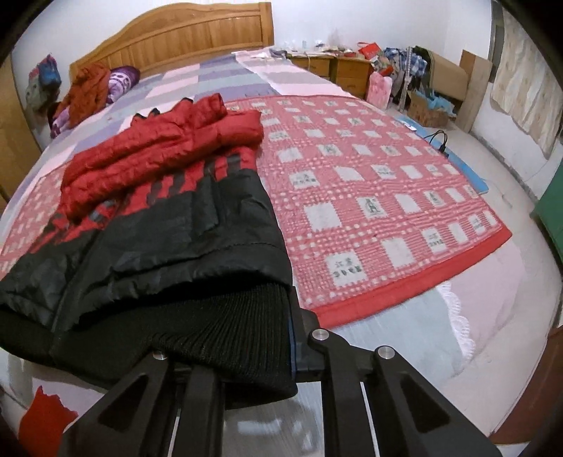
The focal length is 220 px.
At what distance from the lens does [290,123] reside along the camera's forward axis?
0.466m

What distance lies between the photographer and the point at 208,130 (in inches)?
12.69

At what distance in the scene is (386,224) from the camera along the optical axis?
0.896ft

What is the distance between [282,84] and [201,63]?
4.229 feet

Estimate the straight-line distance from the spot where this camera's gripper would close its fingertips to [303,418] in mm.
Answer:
132

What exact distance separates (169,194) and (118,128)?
695 mm

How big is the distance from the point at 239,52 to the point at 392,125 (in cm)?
171.6

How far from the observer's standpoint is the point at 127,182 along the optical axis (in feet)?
0.874

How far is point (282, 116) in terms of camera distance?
49.8 cm

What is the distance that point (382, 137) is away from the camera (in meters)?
0.450

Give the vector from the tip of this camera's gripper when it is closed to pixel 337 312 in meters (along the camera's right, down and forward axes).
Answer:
(0.061, 0.040, 0.076)

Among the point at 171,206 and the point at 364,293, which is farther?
the point at 171,206

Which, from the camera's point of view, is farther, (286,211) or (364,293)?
(286,211)

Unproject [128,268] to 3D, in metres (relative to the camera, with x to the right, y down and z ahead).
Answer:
(-0.148, 0.031, 0.180)

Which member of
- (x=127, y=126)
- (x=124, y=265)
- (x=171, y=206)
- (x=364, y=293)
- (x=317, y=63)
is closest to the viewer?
(x=124, y=265)

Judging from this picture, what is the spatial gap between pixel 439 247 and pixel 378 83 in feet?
7.365

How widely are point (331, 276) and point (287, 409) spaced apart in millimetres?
145

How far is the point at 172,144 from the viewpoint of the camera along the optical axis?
309mm

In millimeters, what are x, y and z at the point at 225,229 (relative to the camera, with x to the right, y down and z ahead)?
(-50, -7, 211)

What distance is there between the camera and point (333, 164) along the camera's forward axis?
0.356 m

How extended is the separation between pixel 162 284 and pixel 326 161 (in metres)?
0.320

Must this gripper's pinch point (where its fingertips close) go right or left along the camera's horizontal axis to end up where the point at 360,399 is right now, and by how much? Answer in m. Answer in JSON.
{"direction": "right", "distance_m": 0.023}

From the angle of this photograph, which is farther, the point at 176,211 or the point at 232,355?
the point at 176,211

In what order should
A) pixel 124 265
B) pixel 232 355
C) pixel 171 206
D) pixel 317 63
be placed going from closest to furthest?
1. pixel 232 355
2. pixel 124 265
3. pixel 171 206
4. pixel 317 63

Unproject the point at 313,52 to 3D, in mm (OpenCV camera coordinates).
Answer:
(334, -1654, 1408)

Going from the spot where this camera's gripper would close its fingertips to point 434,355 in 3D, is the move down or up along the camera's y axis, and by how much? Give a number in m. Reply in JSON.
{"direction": "down", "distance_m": 0.097}

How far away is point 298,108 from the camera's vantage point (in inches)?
21.35
